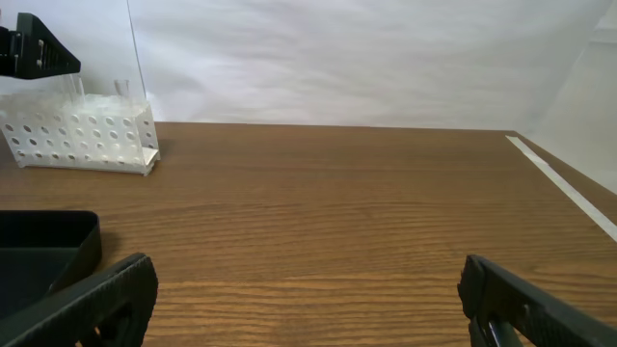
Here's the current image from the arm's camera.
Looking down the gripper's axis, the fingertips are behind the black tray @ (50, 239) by 13.9 centimeters.
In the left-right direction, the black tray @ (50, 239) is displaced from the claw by 26.6 centimeters to the left.
